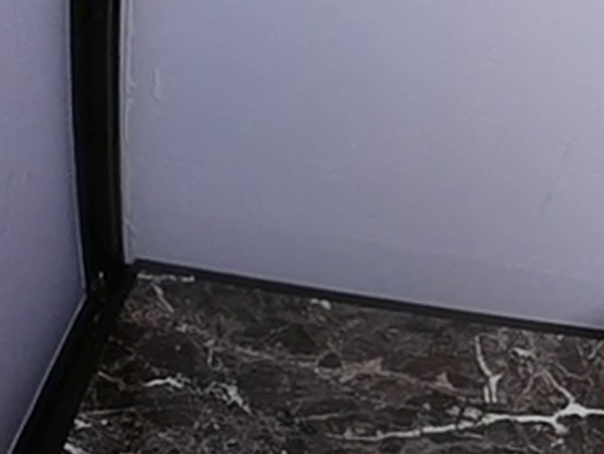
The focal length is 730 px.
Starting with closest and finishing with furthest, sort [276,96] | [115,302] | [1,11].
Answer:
1. [1,11]
2. [276,96]
3. [115,302]

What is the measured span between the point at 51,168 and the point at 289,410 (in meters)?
0.241

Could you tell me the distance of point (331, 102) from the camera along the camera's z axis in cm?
52.6

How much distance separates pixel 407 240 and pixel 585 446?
21.5 cm

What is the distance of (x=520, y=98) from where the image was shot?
504mm

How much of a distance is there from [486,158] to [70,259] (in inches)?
13.37

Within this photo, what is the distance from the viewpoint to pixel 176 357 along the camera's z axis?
0.518m

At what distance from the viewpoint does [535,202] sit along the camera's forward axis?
54.8 cm

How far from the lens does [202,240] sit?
1.996ft

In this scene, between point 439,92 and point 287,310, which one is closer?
point 439,92

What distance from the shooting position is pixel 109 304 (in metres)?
0.605

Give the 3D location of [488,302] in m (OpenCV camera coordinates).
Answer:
(0.159, 0.065, 0.606)

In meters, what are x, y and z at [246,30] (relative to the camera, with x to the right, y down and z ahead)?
(-0.041, -0.138, 0.503)

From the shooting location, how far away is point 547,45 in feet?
1.570

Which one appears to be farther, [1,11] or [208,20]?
[208,20]

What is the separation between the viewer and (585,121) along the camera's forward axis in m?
0.505

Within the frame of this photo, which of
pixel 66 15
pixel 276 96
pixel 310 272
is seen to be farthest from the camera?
pixel 310 272

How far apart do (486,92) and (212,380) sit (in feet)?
0.927

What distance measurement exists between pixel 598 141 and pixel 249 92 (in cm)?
26.5

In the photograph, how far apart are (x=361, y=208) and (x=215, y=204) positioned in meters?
0.118

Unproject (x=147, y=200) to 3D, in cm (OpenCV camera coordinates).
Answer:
(-12.8, -2.2, 59.3)

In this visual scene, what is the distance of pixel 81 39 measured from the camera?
19.42 inches

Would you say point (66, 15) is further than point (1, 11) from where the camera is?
Yes
